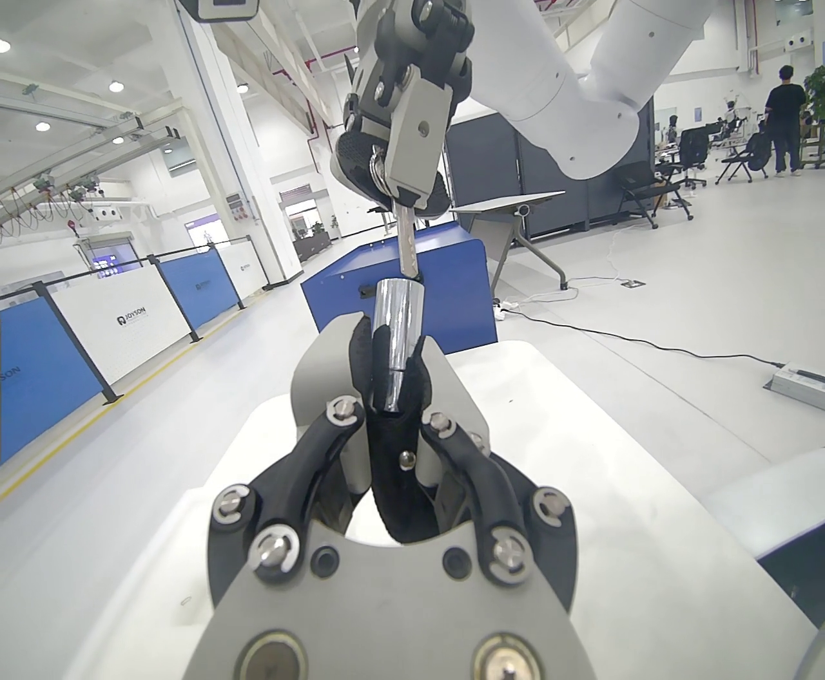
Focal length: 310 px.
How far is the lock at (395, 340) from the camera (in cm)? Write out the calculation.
True size ≈ 5.1 cm
Endpoints: (390, 411), (400, 278)
Size in pixels = sqrt((400 - 390)^2 + (411 - 278)^2) = 133 px
Distance from the camera = focal length * true size / size in pixels = 310 * 5.1 / 133 = 11.9 cm
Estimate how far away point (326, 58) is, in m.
6.092
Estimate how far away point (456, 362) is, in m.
0.626
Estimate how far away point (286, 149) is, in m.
6.949
